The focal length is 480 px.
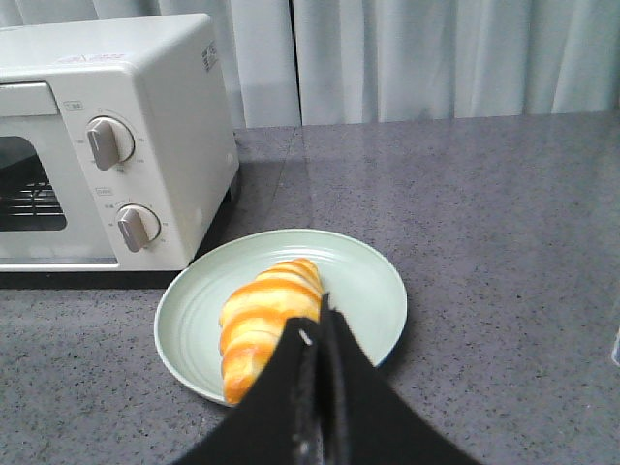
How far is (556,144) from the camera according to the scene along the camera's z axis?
0.626 m

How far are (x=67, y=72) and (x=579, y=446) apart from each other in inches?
16.03

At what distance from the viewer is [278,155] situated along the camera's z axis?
0.671 meters

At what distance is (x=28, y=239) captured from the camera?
424 mm

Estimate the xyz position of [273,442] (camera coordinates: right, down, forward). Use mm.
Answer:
(-5, 30, 66)

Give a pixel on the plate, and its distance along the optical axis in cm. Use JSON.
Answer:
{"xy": [358, 282], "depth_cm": 41.2}

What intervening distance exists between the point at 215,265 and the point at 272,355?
346 mm

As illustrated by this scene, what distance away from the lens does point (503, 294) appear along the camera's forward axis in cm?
40.0

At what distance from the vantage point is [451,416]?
31.0cm

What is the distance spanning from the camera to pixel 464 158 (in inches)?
24.23

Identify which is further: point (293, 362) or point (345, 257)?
point (345, 257)

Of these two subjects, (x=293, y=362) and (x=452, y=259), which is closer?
(x=293, y=362)

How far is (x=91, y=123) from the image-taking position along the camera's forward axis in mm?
347

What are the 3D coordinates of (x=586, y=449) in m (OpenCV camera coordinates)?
(0.165, 0.135, 0.283)

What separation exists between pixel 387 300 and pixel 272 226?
18.1 centimetres

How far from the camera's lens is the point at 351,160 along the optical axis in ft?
2.101

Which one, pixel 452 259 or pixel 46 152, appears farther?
pixel 452 259

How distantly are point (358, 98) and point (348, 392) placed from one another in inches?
26.74
